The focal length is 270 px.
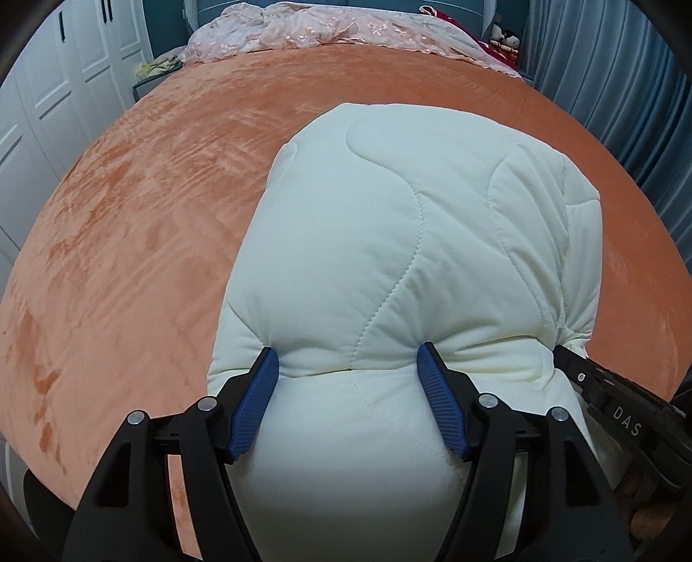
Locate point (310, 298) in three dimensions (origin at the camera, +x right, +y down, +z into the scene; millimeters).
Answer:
(-14, 7, 100)

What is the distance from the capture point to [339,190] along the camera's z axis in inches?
4.42

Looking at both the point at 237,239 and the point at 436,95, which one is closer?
the point at 237,239

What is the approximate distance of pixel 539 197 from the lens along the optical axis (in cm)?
11.1

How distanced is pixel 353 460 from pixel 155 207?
33.1cm

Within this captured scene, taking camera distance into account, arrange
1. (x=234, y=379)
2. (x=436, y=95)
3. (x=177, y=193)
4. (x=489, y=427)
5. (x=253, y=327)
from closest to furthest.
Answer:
(x=489, y=427)
(x=234, y=379)
(x=253, y=327)
(x=177, y=193)
(x=436, y=95)

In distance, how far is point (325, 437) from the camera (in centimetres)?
8.0

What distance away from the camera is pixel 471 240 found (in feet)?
0.33

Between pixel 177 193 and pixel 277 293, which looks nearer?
pixel 277 293

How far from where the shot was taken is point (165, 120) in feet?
1.34

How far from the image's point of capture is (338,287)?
10.0cm

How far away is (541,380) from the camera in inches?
4.02

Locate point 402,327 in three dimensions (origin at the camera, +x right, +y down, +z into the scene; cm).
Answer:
(2.2, 1.8, 10.1)

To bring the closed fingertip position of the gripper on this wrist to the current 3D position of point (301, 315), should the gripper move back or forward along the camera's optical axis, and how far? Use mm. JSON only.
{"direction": "back", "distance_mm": 30}

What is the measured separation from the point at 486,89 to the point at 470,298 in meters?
0.85

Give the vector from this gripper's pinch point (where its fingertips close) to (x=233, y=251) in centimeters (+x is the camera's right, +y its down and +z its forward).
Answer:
(-9.9, -6.1, 9.0)

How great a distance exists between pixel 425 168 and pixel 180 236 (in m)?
0.24

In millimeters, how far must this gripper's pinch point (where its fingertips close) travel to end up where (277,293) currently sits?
48

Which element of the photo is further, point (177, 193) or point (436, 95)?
point (436, 95)

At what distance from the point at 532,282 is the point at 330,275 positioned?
0.10m

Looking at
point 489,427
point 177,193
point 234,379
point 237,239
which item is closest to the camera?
point 489,427

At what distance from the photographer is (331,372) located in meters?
0.10

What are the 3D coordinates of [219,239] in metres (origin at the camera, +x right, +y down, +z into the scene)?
(-0.118, -0.039, 0.227)

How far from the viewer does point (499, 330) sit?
4.07 inches

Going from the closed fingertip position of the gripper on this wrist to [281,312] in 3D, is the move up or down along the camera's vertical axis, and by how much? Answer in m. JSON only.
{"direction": "up", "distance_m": 0.022}

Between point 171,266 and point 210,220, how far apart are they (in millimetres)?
62
